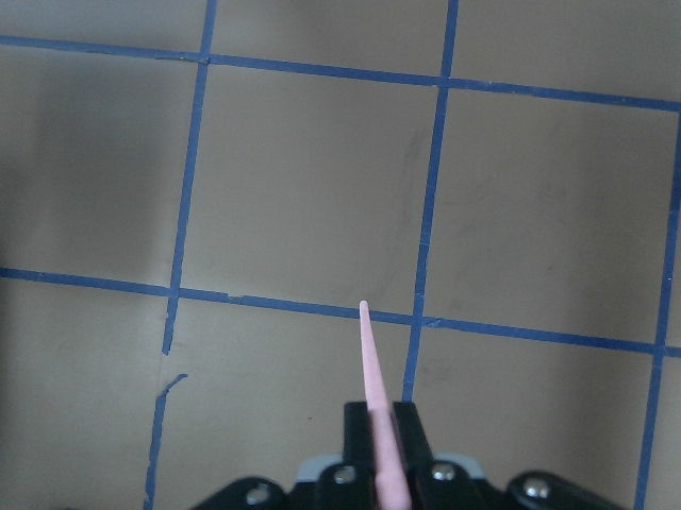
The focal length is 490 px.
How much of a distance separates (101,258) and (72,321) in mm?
70

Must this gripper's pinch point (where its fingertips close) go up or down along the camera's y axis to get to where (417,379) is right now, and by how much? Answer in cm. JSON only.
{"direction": "down", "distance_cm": 6.5}

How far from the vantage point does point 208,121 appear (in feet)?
1.63

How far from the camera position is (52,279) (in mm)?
502

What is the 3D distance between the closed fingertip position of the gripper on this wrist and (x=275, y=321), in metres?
0.34

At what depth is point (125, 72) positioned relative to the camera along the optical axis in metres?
0.50

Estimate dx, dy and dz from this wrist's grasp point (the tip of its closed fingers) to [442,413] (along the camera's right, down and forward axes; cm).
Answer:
(8.6, 9.8, 32.6)

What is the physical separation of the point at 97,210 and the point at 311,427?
306 millimetres

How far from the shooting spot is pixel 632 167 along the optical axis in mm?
479

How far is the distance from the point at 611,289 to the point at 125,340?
1.585ft

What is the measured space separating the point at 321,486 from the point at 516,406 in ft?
1.39

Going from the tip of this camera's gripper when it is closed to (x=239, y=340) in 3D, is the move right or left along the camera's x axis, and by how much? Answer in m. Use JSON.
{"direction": "left", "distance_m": 0.114}

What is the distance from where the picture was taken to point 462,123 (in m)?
0.49

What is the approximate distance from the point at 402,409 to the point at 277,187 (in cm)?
37.0

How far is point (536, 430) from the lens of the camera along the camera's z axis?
0.48 meters

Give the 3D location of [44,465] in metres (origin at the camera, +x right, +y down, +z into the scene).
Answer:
(-0.305, 0.216, 0.502)

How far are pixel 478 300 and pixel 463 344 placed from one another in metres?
0.05

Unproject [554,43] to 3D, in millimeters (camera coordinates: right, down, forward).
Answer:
(208, -208, 483)

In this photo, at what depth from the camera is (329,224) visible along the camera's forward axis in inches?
19.32

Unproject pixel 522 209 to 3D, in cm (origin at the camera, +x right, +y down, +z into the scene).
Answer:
(17.6, -4.4, 48.3)

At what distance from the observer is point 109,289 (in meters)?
0.50

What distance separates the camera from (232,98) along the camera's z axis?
495mm
